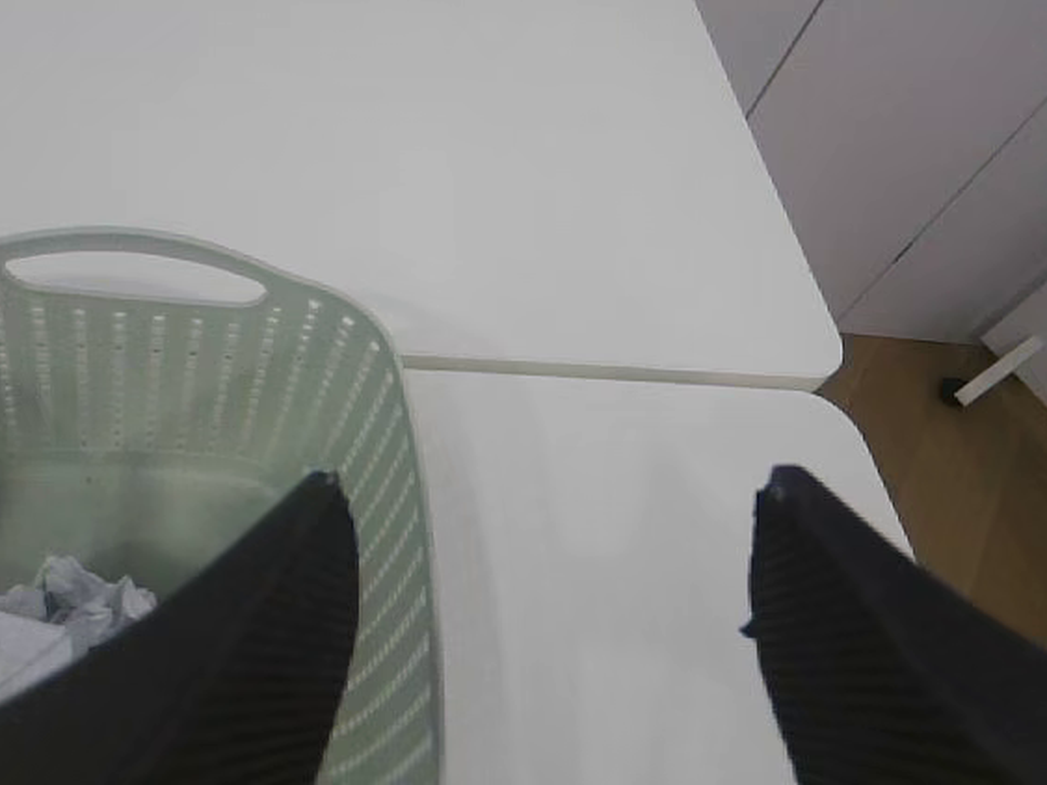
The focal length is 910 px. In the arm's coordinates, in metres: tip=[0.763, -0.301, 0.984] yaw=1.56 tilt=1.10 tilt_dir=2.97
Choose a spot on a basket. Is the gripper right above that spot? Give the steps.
Basket: at (203, 452)
Going straight down, the gripper lands at: (362, 755)
Error right in the picture ≈ -0.060 m
Error up in the picture ≈ 0.101 m
Picture right, in the arm's axes = (cos(yaw), sin(yaw)) = (cos(1.56), sin(1.56)) = (0.011, 1.000)
Picture up, in the arm's axes = (-sin(yaw), cos(yaw)) = (-1.000, 0.011)
Move = error right * picture right + error up * picture up = -0.060 * (0.011, 1.000) + 0.101 * (-1.000, 0.011) = (-0.102, -0.059) m
Goal = tip + move = (0.763, -0.301) + (-0.102, -0.059) = (0.661, -0.360) m
Length of the move = sqrt((-0.102)^2 + (-0.059)^2) = 0.118 m
Lined up (within 0.02 m)? 0.118 >= 0.02, so no
